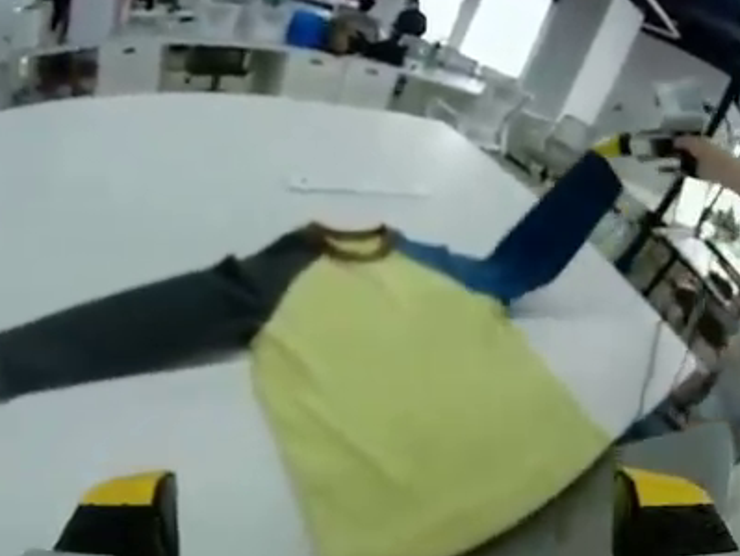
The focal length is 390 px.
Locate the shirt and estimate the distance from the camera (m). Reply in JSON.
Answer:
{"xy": [405, 377], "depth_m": 0.404}

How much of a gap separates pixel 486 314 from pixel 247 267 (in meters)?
0.325

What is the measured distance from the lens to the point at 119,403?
0.284 meters

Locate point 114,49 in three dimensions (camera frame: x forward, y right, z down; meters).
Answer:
(1.615, -1.478, -1.344)

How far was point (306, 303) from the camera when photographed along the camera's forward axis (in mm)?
448

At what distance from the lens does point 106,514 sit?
7.0 cm

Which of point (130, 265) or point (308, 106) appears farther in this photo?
point (308, 106)

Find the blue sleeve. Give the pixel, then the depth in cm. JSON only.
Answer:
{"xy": [544, 238], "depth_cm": 54.2}

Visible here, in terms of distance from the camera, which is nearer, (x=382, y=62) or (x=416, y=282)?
(x=416, y=282)

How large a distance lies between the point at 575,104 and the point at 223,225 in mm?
4588

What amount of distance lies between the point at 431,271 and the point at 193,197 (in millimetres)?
382

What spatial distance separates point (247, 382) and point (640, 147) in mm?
573

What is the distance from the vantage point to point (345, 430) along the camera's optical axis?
0.335 metres

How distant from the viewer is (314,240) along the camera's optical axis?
20.69 inches

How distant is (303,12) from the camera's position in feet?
6.979

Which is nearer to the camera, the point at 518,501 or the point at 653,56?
the point at 518,501

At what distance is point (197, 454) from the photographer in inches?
10.85

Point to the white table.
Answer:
(25, 173)

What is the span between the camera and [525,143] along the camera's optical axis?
3.601 m

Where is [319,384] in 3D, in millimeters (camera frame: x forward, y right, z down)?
(366, -49, 101)
